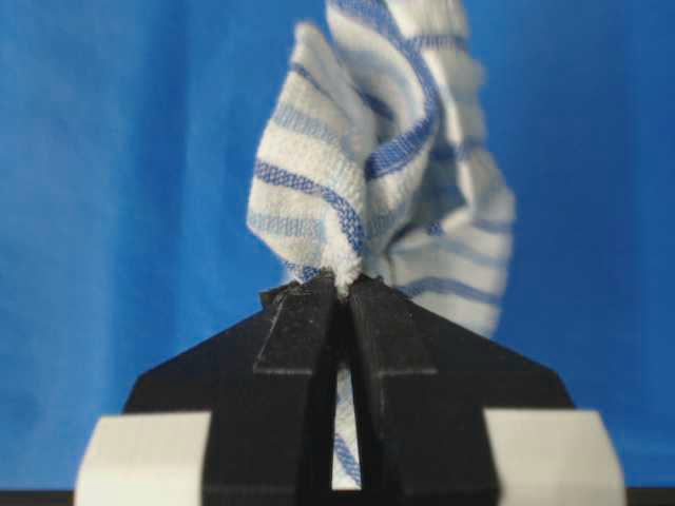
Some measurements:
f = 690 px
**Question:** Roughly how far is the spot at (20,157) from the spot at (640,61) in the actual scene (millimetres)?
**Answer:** 282 mm

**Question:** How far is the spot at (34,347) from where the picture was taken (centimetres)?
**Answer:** 29.5 cm

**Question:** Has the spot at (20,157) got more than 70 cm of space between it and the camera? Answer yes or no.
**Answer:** no

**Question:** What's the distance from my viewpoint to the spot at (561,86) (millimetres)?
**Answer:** 313 mm

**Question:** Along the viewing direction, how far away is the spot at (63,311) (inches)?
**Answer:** 11.7 in

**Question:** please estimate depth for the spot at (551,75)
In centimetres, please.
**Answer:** 31.3 cm

